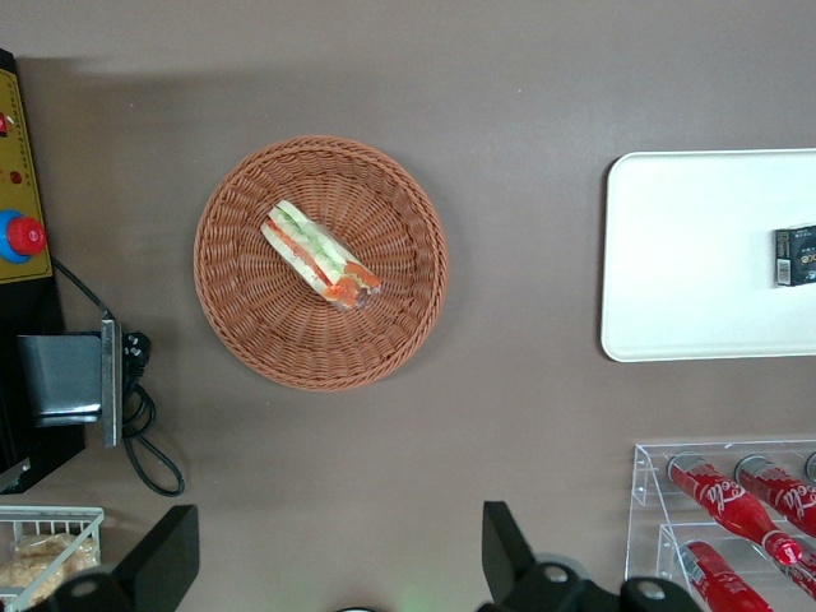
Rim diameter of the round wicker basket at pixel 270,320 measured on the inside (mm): 274
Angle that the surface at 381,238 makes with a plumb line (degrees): 87
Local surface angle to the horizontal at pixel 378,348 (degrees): 50
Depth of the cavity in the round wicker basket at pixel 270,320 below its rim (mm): 42
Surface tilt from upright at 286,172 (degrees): 37
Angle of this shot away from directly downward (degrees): 10
